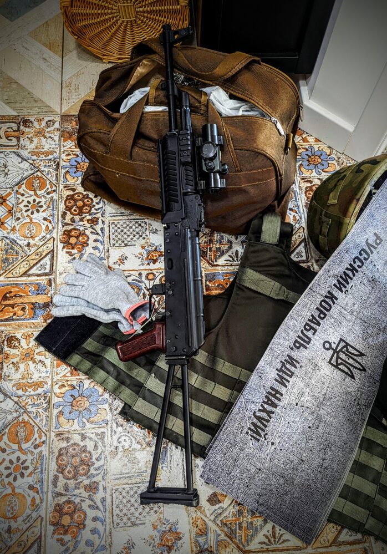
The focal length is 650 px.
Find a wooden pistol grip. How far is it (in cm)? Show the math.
Position in the image: (142, 343)
Endpoints: (118, 354), (164, 333)
Apparent size = √((164 − 118)² + (354 − 333)²) = 51 px
Physical size ≈ 10.5 cm
Distance = focal length × physical size / apparent size = 650 × 10.5 / 51 = 133.8 cm
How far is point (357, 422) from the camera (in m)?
1.289
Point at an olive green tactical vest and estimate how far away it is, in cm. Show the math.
Position in the image: (220, 349)
Endpoints: (123, 416), (296, 264)
Apparent size = √((296 − 123)² + (416 − 264)²) = 230 px
Physical size ≈ 48.6 cm
Distance = focal length × physical size / apparent size = 650 × 48.6 / 230 = 137.3 cm
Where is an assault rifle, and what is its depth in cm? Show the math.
Position in the image: (179, 258)
Endpoints: (169, 501), (189, 28)
Apparent size = √((189 − 169)² + (501 − 28)²) = 473 px
Physical size ≈ 96.3 cm
Distance = focal length × physical size / apparent size = 650 × 96.3 / 473 = 132.3 cm
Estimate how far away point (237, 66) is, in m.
1.367
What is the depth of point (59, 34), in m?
1.788
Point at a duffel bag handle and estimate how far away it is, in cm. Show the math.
Position in the image: (192, 71)
Endpoints: (134, 51), (259, 62)
Apparent size = √((259 − 134)² + (62 − 51)²) = 125 px
Physical size ≈ 26.8 cm
Distance = focal length × physical size / apparent size = 650 × 26.8 / 125 = 139.4 cm
